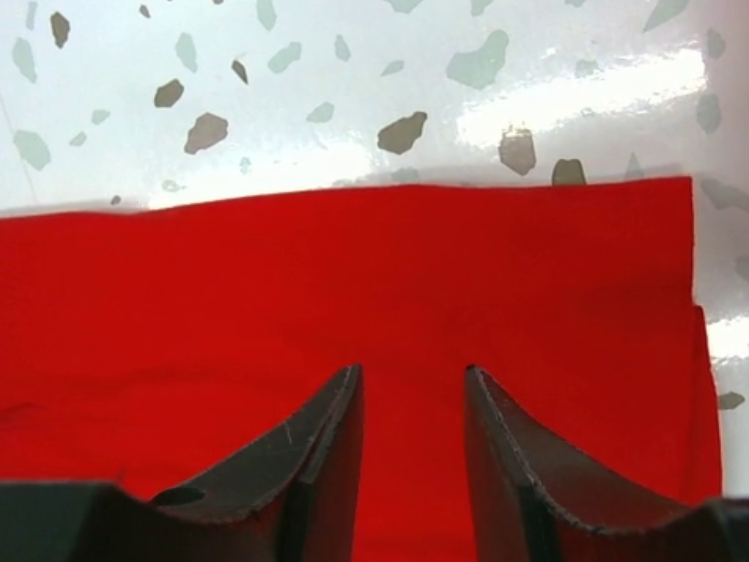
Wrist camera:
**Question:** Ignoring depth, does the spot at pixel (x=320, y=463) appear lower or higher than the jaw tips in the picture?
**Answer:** The spot at pixel (x=320, y=463) is lower in the picture.

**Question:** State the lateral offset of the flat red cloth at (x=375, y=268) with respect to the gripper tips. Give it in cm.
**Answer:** Looks like 1.4 cm to the left.

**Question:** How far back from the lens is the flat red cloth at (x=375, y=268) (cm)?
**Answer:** I'd estimate 22.2 cm.

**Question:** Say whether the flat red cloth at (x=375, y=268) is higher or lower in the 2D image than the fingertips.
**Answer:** The flat red cloth at (x=375, y=268) is higher in the 2D image.

